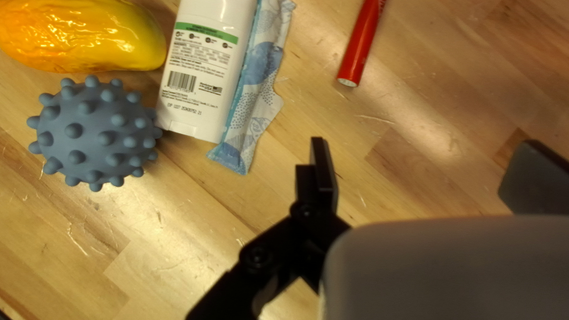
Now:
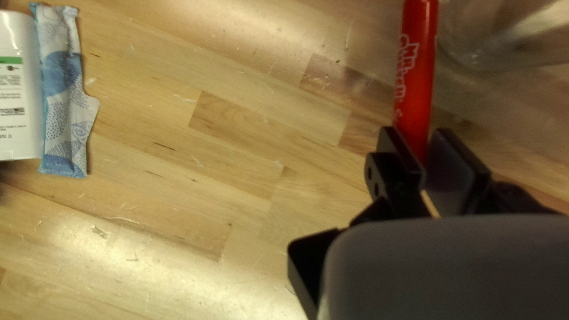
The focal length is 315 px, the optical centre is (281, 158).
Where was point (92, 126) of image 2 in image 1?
[268, 125]
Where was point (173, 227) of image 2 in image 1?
hidden
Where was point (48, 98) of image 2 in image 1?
[245, 86]
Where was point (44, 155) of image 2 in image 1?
[223, 142]
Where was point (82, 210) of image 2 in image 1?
[226, 207]
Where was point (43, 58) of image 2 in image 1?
[255, 44]
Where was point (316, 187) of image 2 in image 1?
hidden
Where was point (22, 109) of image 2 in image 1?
[220, 90]
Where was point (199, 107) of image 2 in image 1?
[382, 143]
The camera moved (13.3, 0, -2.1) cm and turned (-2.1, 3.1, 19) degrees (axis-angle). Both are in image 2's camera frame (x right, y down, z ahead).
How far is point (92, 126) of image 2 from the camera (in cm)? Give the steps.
Same point in image 1: (268, 125)
Lens distortion: small
With the camera's turn undone = (268, 125) rotated by (2.1, -3.1, -19) degrees = (239, 122)
Parallax in x = 239 - 92 = 147 px
Pixels from centre = 239 - 281 = -42 px
Depth = (focal length * move right - pixels from centre * move ahead) / parallax = (315 * 13.3 - (-42) * (-2.1)) / 147 = (4189.5 - 88.2) / 147 = 4101.3 / 147 = 27.9 cm
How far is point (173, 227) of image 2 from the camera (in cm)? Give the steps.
Same point in image 1: hidden, so can't triangulate
Depth by eye ~ 28.9 cm
